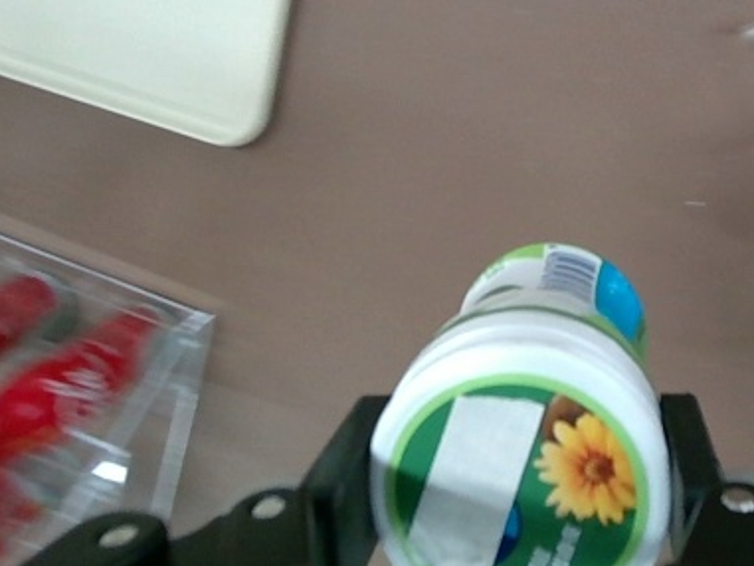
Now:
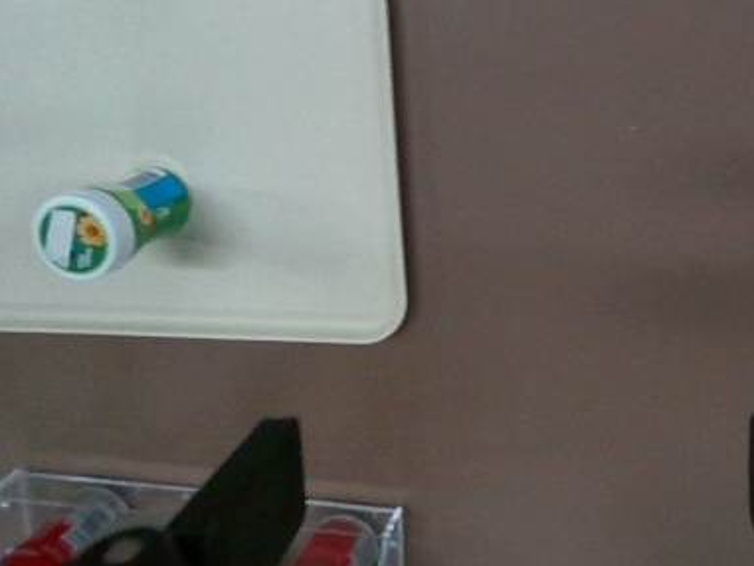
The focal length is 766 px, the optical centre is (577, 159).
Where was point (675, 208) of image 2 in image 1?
[539, 99]
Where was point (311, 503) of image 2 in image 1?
[125, 285]
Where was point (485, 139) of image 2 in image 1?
out of view
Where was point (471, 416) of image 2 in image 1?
[298, 244]
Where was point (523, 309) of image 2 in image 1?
[373, 155]
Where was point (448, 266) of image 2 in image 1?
[314, 92]
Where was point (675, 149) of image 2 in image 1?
[555, 43]
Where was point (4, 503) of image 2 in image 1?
out of view
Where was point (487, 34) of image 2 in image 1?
out of view
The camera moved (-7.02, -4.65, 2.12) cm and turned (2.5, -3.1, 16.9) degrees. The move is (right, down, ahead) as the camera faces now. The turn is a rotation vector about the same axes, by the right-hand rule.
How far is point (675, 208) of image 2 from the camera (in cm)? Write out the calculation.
Same point in image 1: (539, 99)
Lens distortion: small
Without the rotation = (539, 99) rotated by (-2.5, 3.1, -16.9) degrees = (569, 140)
Shift in x = 569 - 675 = -106 px
Pixels from centre = 569 - 577 = -8 px
Depth = (focal length * move right - pixels from centre * move ahead) / shift = (766 * (-7.02) - (-8) * 2.12) / (-106) = (-5377.32 - (-16.96)) / (-106) = -5360.36 / (-106) = 50.6 cm
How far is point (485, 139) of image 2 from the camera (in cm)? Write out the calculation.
Same point in image 1: out of view, so can't triangulate
Depth by eye ≈ 50.7 cm
